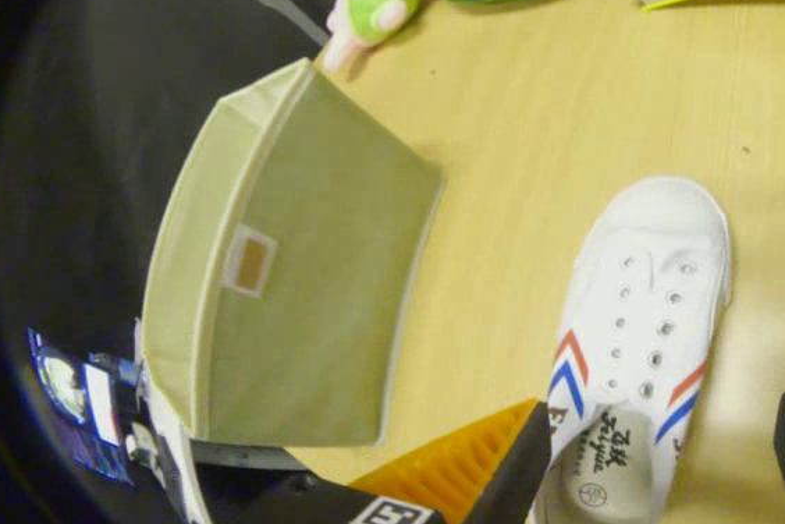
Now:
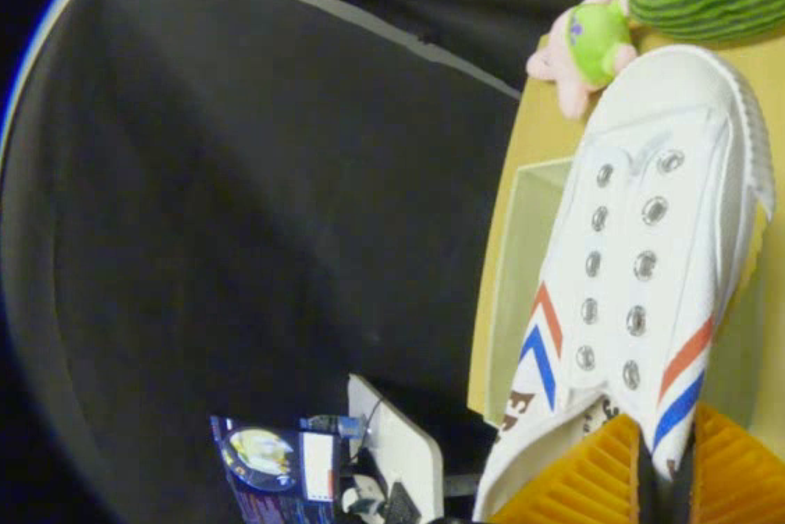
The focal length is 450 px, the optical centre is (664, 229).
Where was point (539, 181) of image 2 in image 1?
[246, 127]
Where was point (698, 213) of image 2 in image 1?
moved
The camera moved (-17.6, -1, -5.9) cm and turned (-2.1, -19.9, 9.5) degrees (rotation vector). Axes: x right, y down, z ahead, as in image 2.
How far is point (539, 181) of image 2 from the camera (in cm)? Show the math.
In image 1: (246, 127)
Lens distortion: too large to triangulate
Estimated depth ≈ 45.8 cm
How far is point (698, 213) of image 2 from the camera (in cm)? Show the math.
In image 1: it moved, so can't triangulate
Estimated depth ≈ 12.8 cm
